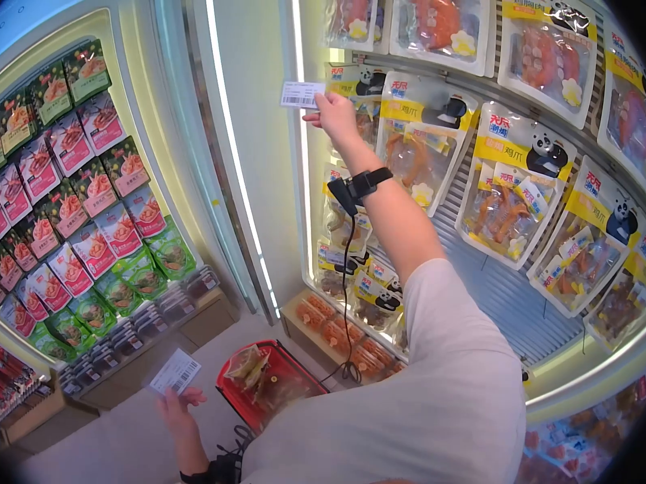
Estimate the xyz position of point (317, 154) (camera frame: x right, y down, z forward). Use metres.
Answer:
(-0.015, -0.299, 0.814)

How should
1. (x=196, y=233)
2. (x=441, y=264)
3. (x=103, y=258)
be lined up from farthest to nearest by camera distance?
(x=196, y=233) → (x=103, y=258) → (x=441, y=264)

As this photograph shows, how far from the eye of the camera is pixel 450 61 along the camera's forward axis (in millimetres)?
302

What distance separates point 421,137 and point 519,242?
30.0cm

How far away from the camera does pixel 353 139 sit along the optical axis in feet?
1.258

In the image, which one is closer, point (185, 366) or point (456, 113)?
point (185, 366)

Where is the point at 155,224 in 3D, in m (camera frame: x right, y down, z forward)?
(-0.829, -0.086, 1.037)

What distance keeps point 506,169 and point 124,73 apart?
3.935ft

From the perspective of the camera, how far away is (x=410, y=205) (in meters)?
0.361

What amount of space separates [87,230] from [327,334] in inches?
48.89

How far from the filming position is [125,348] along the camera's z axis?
0.996 m

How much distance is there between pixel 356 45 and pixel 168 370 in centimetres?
71.8

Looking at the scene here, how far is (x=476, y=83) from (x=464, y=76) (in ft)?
0.105

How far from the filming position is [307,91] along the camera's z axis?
1.356ft

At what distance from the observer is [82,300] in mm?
831

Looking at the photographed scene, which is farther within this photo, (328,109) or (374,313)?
(374,313)

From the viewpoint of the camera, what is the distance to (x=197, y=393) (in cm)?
31.7

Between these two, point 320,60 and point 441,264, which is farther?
point 320,60

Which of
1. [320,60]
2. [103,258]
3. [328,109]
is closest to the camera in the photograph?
[328,109]

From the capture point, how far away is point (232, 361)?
969 mm

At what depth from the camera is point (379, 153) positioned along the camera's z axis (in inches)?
22.63

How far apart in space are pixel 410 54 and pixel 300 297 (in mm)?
1138

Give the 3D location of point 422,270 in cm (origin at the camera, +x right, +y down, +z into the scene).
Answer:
(13.6, 3.9, 31.8)
